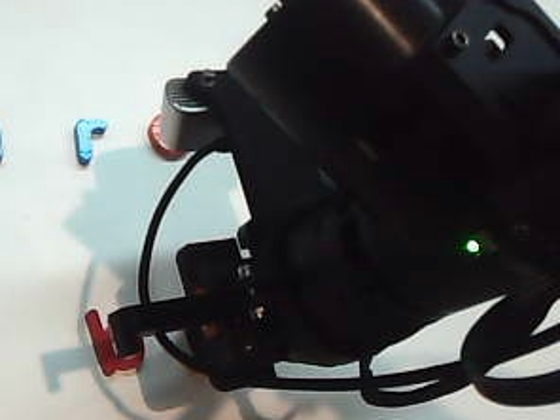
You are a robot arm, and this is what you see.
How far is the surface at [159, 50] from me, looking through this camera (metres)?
0.479 m.
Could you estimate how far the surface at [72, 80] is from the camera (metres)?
0.447 m.
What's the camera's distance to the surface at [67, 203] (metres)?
0.418 m.
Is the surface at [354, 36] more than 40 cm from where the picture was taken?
No.
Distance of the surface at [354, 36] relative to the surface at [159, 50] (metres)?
0.268 m.
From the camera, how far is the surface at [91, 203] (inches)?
16.7 in.
